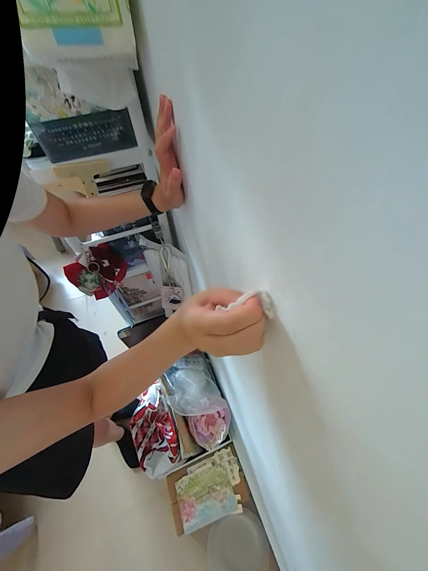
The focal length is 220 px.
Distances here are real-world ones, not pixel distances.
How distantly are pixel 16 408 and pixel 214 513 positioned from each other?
935 millimetres

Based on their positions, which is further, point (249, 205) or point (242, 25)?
point (249, 205)

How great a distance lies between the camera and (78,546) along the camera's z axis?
929mm

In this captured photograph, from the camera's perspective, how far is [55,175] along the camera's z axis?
16.53 inches

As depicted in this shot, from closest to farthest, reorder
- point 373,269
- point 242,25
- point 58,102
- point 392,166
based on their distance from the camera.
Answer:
point 242,25 → point 392,166 → point 58,102 → point 373,269

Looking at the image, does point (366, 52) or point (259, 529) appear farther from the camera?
point (259, 529)

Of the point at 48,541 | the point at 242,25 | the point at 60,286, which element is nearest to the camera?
the point at 242,25

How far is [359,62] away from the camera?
0.193 meters

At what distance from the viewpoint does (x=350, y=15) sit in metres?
0.152

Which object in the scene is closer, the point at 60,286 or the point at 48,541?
the point at 48,541

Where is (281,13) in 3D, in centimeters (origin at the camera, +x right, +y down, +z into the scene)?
(5.4, -21.7, 17.7)

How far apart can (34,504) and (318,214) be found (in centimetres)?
155.6

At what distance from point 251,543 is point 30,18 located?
4.594 feet

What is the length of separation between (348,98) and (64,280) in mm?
1741

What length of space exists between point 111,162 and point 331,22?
1.386ft

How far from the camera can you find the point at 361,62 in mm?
193

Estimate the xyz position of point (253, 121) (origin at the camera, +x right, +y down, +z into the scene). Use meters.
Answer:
(0.059, -0.245, 0.330)

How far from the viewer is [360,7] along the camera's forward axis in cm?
14.3

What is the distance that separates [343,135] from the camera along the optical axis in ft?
0.975

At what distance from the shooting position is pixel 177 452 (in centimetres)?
74.7

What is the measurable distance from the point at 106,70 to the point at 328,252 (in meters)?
0.515

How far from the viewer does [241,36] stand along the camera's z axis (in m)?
0.228

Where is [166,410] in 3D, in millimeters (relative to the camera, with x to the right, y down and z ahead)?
(-179, 473, 837)
